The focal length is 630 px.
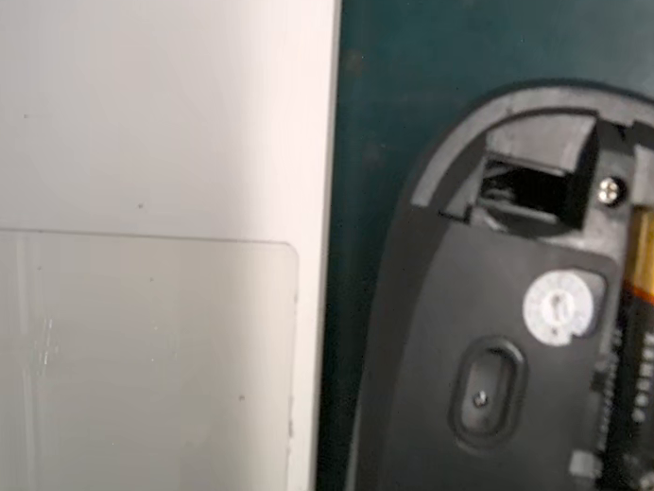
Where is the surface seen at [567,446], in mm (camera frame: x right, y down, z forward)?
(35, 27, 88)

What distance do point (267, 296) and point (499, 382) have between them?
50mm

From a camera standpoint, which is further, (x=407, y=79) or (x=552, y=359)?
(x=407, y=79)

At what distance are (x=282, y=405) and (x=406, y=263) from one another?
0.145ft

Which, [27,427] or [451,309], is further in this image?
[27,427]

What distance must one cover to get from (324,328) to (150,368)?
3.3cm

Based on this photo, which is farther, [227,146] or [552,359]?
[227,146]

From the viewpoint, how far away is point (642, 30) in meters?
0.112

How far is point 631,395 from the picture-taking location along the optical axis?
0.086 meters

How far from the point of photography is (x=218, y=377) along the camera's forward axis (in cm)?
12.5

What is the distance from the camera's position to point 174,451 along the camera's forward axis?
12.7cm

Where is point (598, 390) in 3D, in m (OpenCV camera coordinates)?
(0.040, 0.020, 0.087)

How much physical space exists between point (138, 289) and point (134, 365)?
0.014 metres

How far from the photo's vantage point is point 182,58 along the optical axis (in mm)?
129

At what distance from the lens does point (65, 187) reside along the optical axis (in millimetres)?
135

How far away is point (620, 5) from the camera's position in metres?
0.113

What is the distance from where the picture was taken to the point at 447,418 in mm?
91

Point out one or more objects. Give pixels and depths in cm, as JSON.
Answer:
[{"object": "laptop", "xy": [95, 62], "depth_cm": 13.4}, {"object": "black mouse", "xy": [559, 403], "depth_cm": 8.8}]
